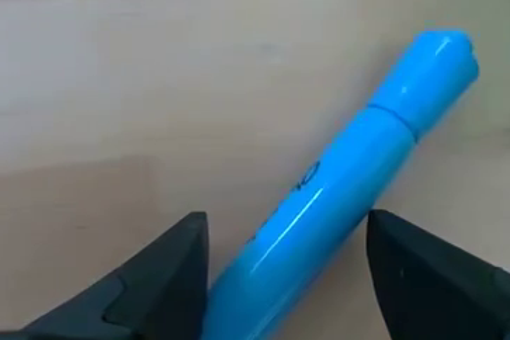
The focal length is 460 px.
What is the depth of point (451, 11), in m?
0.13
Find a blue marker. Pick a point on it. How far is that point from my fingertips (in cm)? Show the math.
Where the fingertips would meet: at (296, 234), depth ≈ 10.9 cm
Blue marker: at (257, 291), depth ≈ 9.9 cm
Forward = object depth - fingertip depth = 9.9 - 10.9 = -1.0 cm
Right of the fingertips ≈ -0.9 cm
Down from the fingertips ≈ 1.1 cm
Distance = √(forward² + right² + down²) = √((-1.0)² + (-0.9)² + 1.1²) = 1.7 cm
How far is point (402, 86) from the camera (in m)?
0.11
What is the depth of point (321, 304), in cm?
12.1
